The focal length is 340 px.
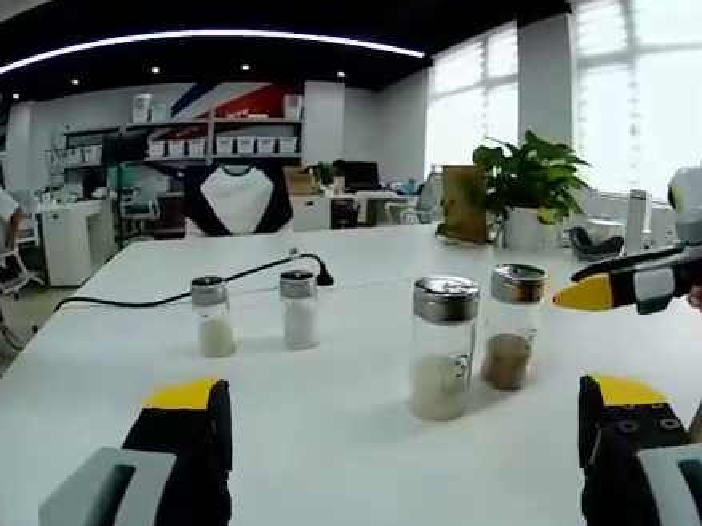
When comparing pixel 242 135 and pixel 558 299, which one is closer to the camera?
pixel 558 299

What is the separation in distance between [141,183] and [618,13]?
19.751ft

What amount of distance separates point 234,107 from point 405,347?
532.7cm

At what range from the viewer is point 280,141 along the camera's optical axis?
4762 millimetres

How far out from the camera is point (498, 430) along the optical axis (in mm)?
243

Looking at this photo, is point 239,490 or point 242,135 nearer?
point 239,490

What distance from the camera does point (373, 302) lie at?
548 mm

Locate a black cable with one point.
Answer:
(149, 304)

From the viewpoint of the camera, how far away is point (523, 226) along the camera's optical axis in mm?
875

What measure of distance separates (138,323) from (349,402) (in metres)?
0.350

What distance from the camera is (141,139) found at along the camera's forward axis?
304.0 cm

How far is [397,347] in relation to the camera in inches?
15.92

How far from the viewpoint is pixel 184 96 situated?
4.422m

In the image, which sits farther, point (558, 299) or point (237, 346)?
point (237, 346)

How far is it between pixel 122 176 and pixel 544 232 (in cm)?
390.2

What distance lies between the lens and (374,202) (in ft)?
12.779

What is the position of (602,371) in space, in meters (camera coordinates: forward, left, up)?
(0.292, -0.278, -0.134)

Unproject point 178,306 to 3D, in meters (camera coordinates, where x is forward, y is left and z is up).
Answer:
(0.510, 0.292, -0.076)
